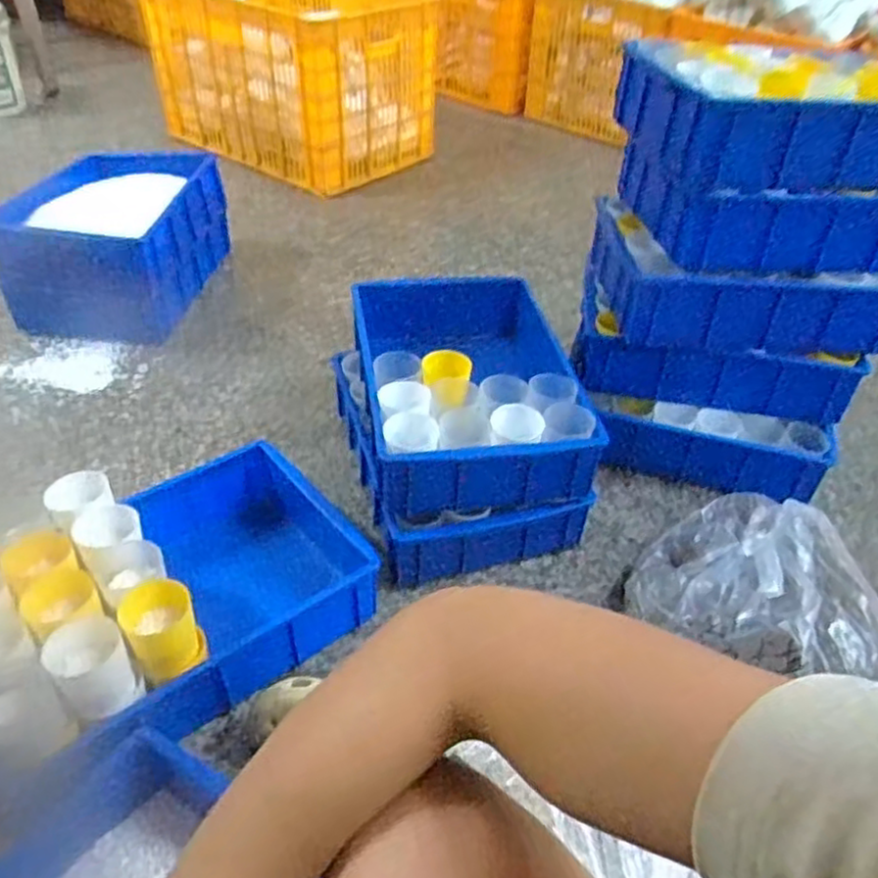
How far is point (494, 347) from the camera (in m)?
0.894
